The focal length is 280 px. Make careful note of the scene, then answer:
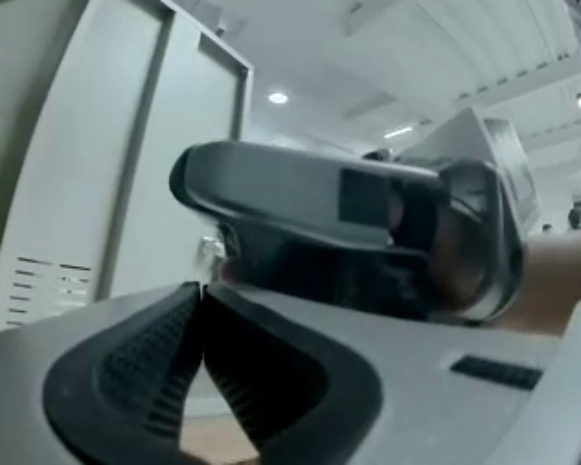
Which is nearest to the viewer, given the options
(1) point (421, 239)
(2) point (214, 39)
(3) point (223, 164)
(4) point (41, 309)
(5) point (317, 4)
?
(3) point (223, 164)

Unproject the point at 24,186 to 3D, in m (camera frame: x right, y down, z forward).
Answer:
(-0.196, -0.023, 0.146)

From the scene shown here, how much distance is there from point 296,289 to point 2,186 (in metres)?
0.236

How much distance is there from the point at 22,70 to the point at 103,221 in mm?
163

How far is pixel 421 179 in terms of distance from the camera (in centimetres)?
10.6

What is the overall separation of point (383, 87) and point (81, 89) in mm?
3069

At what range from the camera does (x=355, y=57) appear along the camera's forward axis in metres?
2.208

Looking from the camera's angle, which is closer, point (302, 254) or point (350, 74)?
point (302, 254)

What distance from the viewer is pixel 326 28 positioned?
1.877m

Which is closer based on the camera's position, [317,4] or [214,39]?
[214,39]

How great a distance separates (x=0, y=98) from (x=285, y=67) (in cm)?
258.1

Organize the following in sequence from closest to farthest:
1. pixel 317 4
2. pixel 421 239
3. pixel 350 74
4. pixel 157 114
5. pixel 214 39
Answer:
pixel 421 239
pixel 157 114
pixel 214 39
pixel 317 4
pixel 350 74

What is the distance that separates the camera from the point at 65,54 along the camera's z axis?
14.6 cm

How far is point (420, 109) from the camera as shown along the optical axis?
3.126 metres

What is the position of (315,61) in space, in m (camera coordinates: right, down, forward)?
(0.302, -1.510, 2.256)

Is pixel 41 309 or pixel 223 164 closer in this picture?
pixel 223 164

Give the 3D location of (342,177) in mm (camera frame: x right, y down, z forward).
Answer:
(18, -18, 95)

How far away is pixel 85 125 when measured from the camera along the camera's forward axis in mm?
187

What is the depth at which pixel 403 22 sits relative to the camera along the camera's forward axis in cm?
183.4

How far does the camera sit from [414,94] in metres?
2.820

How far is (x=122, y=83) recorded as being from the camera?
0.685 feet

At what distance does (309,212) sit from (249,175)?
0.023 metres

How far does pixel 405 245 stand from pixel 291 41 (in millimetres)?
2374
